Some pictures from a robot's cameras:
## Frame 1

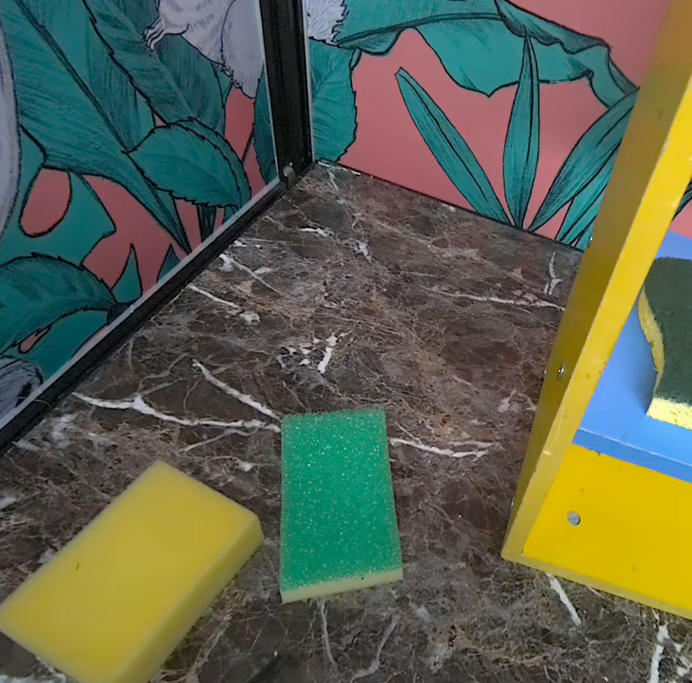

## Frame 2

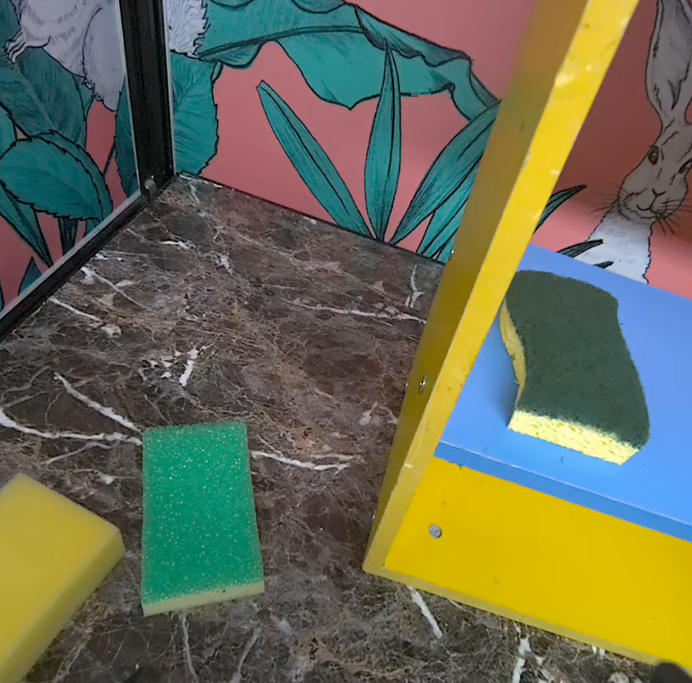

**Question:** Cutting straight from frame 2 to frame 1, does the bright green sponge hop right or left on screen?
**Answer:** Right

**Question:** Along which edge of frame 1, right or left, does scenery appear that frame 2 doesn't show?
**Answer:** Left

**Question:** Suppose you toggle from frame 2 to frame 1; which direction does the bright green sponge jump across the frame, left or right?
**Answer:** Right

